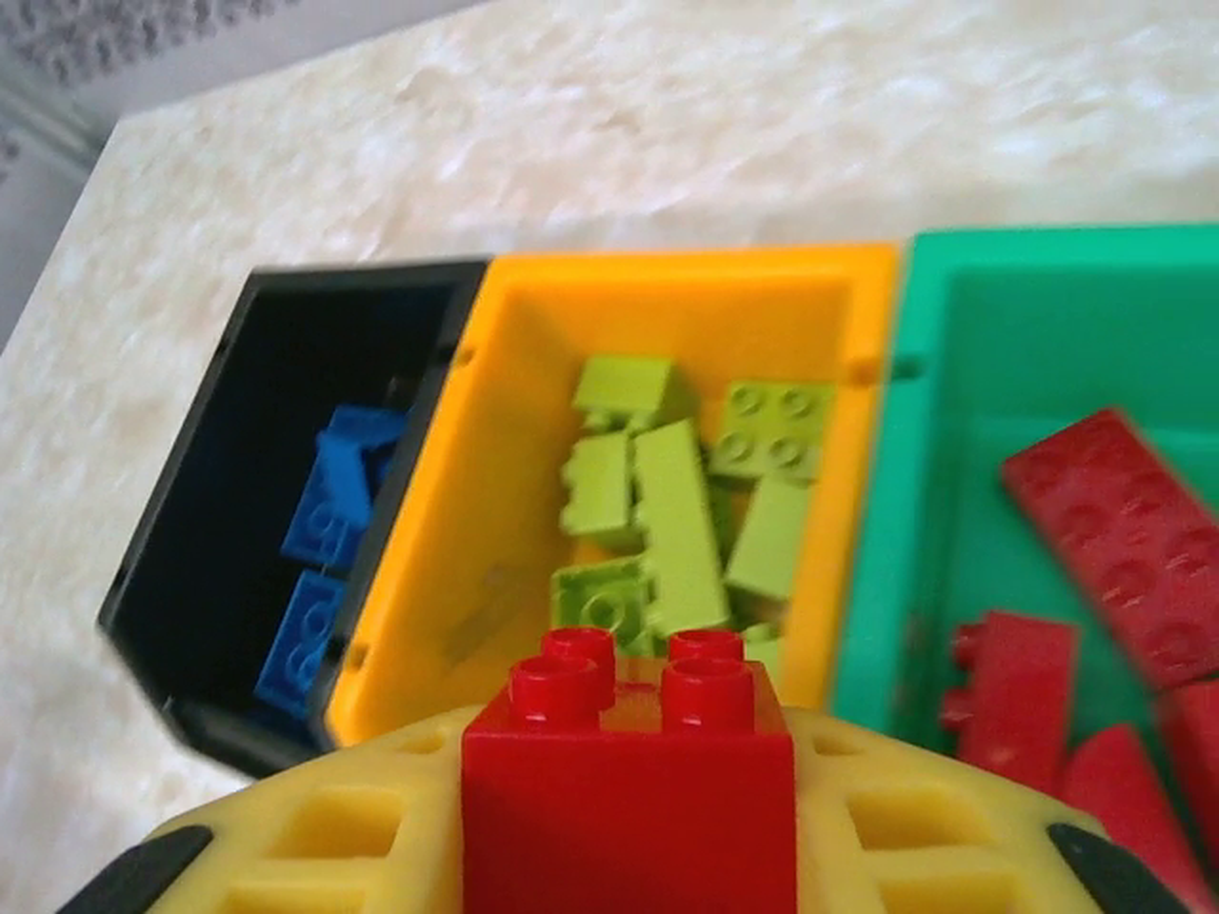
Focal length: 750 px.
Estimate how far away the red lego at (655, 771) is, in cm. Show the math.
True span ≈ 2.9 cm
Edges: (463, 771), (793, 771)
Apparent span = 793 - 463 = 330 px
Depth = focal length * true span / apparent span = 750 * 2.9 / 330 = 6.6 cm
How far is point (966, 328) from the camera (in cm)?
17.7
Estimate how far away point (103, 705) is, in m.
0.360
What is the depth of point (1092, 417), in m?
0.189
